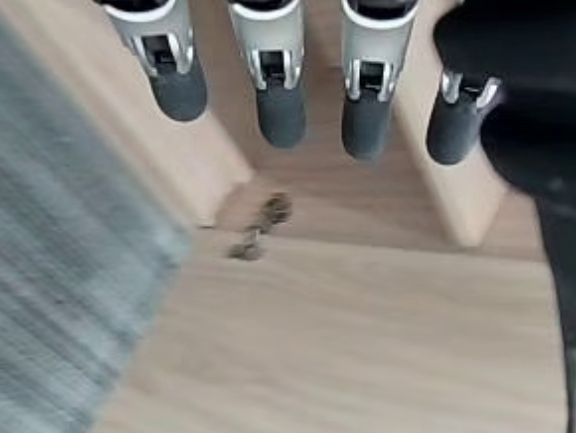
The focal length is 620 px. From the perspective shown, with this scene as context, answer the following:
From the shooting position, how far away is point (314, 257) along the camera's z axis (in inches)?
26.74

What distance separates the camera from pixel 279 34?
0.16 metres

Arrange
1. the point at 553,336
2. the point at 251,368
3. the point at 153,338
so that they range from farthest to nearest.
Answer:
the point at 153,338 > the point at 251,368 > the point at 553,336

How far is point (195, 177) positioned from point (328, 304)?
0.32m

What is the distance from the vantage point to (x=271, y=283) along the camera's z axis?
69.3 centimetres

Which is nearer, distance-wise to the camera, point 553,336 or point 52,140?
point 553,336

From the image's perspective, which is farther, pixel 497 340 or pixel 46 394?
pixel 46 394

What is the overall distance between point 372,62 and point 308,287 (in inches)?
20.11

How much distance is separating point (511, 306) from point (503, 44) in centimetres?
49.7

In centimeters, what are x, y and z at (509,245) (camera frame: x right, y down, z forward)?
(20.1, 2.6, 55.9)

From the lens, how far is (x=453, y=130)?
6.54 inches

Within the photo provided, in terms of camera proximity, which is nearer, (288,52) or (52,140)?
(288,52)

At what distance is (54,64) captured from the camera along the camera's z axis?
2.352 feet

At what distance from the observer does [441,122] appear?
0.552 ft

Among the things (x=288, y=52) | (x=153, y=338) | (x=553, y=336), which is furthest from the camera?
(x=153, y=338)

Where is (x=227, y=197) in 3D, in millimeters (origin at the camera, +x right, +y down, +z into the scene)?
(-78, -22, 817)

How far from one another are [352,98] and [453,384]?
0.39 meters

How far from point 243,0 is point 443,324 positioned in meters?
0.45

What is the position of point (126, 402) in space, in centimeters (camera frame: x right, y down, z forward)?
(-18.6, 21.4, 70.5)

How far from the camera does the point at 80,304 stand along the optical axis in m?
0.82

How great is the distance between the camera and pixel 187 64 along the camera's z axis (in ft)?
0.58

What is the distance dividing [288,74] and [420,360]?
412 mm

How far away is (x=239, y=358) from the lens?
0.65 m
